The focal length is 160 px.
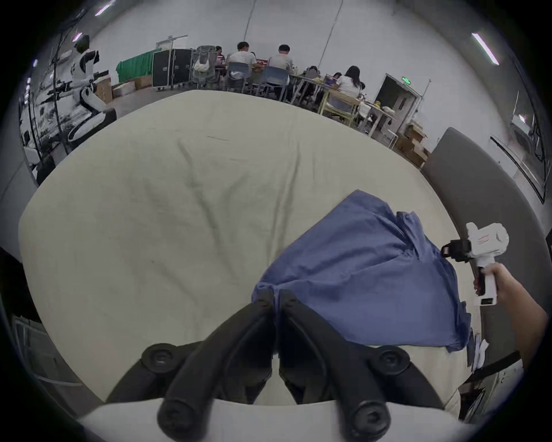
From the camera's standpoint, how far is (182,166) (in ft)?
1.043

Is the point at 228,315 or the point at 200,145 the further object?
the point at 200,145

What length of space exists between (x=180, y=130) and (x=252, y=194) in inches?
15.15

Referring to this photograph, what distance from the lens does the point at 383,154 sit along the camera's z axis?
0.785m

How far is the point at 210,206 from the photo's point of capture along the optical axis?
269 mm

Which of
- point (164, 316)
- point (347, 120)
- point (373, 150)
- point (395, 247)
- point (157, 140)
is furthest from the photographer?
point (347, 120)

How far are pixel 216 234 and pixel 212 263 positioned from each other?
4.8 cm

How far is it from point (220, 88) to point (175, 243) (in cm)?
428.0

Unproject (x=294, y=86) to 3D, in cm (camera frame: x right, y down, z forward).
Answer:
(37.4, -274.4, 256.4)

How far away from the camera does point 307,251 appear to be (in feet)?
0.754

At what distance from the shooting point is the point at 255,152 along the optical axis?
0.410 m

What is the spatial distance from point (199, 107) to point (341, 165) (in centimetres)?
69.9

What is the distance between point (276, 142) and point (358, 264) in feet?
1.408

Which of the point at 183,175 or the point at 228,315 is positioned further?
the point at 183,175

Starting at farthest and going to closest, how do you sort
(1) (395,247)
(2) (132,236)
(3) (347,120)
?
1. (3) (347,120)
2. (1) (395,247)
3. (2) (132,236)

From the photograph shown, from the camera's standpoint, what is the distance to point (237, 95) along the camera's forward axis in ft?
3.027

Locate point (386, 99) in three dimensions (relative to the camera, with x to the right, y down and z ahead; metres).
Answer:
(4.157, -4.598, 4.085)

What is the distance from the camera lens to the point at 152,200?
245 mm

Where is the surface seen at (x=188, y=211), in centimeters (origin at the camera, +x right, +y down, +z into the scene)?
(-15.0, -1.7, 25.2)

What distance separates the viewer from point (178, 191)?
27.2 centimetres

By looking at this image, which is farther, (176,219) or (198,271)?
(176,219)

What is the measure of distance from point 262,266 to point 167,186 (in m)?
0.240

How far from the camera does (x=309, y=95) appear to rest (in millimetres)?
3349
